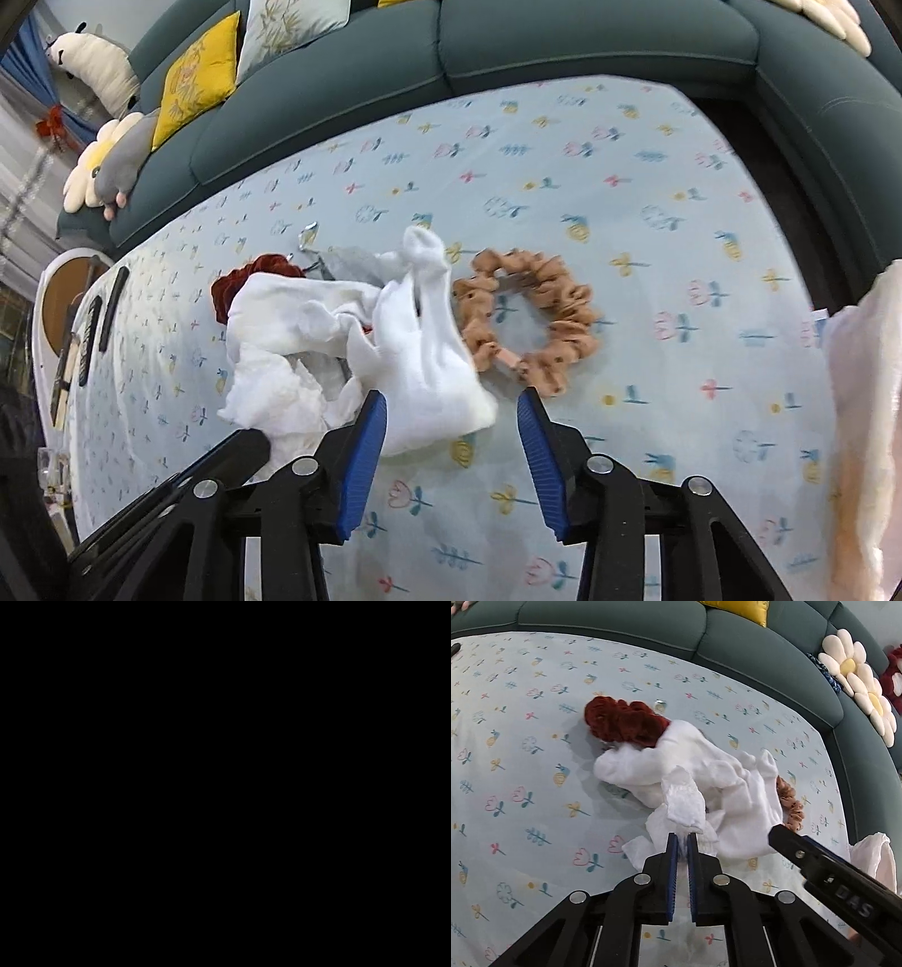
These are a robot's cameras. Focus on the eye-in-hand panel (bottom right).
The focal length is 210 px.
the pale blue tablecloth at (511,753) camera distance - 0.15 m
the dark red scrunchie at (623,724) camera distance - 0.16 m
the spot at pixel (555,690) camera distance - 0.20 m
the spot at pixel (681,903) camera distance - 0.15 m
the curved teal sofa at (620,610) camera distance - 0.48 m
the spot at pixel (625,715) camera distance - 0.16 m
